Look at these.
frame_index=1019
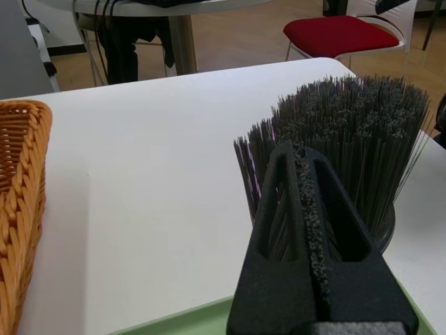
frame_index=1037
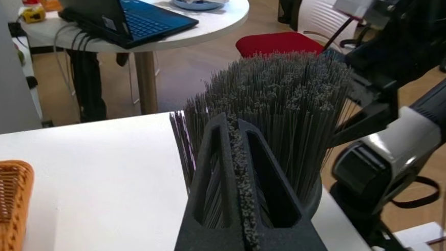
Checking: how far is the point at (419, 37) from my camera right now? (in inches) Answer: Close to 14.3 inches.
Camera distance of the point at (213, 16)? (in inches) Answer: Estimated at 40.7 inches.
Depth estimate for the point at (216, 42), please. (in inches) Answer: It's about 105.4 inches away.
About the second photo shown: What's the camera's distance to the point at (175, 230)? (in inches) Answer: 17.2 inches.
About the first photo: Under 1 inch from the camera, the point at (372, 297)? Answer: No.
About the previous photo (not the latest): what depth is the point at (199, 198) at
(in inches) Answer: Maybe 13.8 inches.
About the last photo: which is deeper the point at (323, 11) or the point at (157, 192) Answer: Looks like the point at (323, 11).
